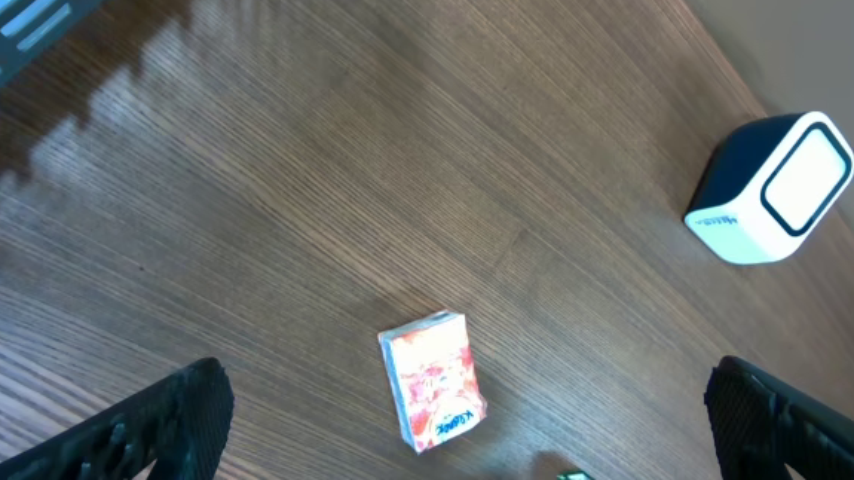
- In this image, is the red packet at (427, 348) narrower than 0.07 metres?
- yes
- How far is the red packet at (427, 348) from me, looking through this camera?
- I'd say 29.3 centimetres.
